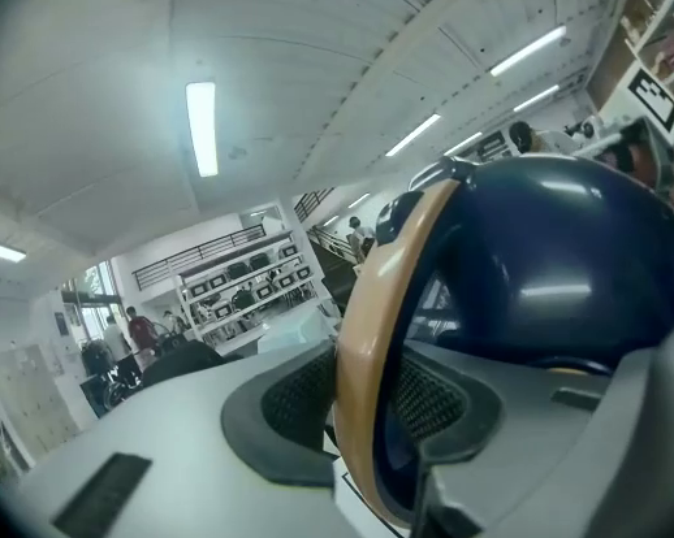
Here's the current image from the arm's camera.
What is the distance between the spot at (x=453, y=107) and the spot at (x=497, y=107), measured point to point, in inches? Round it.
~69 inches.

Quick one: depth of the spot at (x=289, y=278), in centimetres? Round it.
~310 centimetres.

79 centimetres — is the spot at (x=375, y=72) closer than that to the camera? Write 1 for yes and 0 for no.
0

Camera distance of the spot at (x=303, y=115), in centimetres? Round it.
~193 centimetres.

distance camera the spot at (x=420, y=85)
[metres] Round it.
~1.87 metres.

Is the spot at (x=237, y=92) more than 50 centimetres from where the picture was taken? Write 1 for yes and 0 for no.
1

